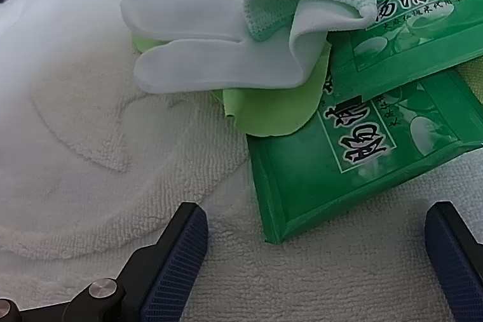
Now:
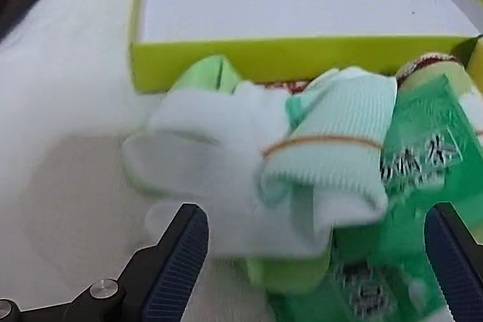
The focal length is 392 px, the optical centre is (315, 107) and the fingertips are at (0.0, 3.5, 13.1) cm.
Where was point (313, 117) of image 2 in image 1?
out of view
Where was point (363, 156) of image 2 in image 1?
out of view
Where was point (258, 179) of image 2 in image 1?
[245, 9]
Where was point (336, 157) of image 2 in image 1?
out of view
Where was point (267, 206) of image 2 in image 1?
[255, 39]
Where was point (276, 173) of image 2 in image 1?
out of view
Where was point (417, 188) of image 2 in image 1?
[422, 16]
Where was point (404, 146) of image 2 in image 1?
out of view
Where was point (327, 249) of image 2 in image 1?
[315, 76]
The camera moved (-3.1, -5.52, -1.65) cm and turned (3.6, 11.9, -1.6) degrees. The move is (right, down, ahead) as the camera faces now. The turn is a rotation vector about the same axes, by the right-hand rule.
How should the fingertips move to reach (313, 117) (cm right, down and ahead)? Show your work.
Same point in image 1: out of view, so can't triangulate
Depth by eye ≈ 16.3 cm
Right of the camera = (x − centre x) × depth / focal length = (313 − 315) × 16.3 / 392 = -0.1 cm
Down from the camera = (y − centre y) × depth / focal length = (117 − 107) × 16.3 / 392 = 0.4 cm
From the fingertips = (right, down, depth) − fingertips = (-0.1, 0.4, 16.3) − (0.0, 3.5, 13.1) = (-0.1, -3.1, 3.2) cm
Between the fingers? no
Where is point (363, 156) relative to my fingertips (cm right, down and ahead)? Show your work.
Same point in image 1: out of view, so can't triangulate
Depth by eye ≈ 14.9 cm
Right of the camera = (x − centre x) × depth / focal length = (363 − 315) × 14.9 / 392 = 1.8 cm
Down from the camera = (y − centre y) × depth / focal length = (156 − 107) × 14.9 / 392 = 1.9 cm
From the fingertips = (right, down, depth) − fingertips = (1.8, 1.9, 14.9) − (0.0, 3.5, 13.1) = (1.8, -1.6, 1.8) cm
Between the fingers? no
